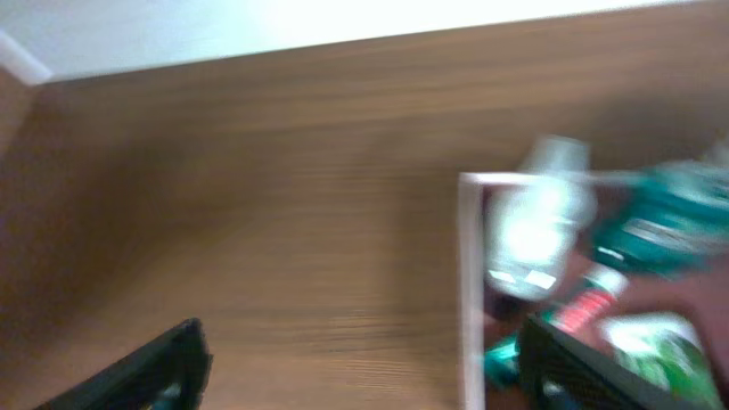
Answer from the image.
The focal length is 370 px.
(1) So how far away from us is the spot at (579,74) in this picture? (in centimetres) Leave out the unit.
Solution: 44.6
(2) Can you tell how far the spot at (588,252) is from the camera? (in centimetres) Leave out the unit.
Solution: 34.9
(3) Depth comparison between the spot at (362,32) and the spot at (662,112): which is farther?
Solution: spot at (362,32)
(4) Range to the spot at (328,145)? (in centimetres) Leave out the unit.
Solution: 46.4
